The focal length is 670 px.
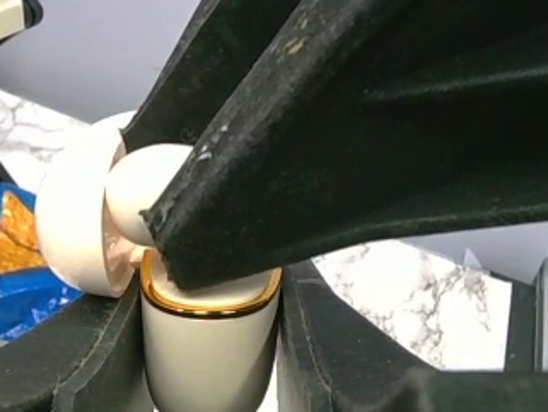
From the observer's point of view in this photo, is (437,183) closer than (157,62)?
Yes

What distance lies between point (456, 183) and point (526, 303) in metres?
0.645

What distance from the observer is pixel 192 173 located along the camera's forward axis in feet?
0.292

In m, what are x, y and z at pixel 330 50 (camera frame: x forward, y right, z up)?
(0.071, 0.006, 0.017)

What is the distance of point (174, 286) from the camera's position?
0.102 metres

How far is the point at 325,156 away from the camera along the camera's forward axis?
8.3 centimetres

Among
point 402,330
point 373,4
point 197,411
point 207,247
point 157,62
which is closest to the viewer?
point 373,4

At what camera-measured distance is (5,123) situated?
0.763 meters

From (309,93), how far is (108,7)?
0.753 meters

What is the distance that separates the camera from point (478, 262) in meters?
0.752

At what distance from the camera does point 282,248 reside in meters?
0.093

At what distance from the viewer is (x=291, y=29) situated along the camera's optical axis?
0.256ft

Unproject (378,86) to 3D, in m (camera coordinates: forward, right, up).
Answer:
(0.077, 0.012, 0.014)

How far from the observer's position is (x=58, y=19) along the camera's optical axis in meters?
0.798

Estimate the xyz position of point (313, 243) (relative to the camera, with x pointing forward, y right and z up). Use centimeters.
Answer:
(9.4, 0.5, -0.5)

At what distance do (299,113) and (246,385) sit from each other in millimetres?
54

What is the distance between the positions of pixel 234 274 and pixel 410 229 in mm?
25

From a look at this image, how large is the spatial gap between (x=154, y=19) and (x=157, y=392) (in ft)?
2.288

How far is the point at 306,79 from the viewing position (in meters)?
0.074

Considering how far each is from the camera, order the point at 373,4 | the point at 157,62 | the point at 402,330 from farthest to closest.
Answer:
the point at 157,62
the point at 402,330
the point at 373,4

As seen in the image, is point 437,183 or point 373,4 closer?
point 373,4

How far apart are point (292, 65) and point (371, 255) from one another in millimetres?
638

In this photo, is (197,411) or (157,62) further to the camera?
(157,62)
